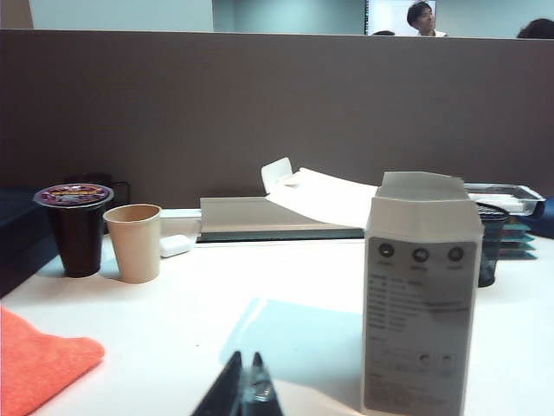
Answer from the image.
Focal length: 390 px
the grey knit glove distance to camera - no grey knit glove visible
the dark lidded cup or the spot at <407, 41> farther away - the spot at <407, 41>
sensor-to-spot at <380, 355> distance - 313 millimetres
the spot at <30, 174> to the spot at <473, 355> dist - 775 millimetres
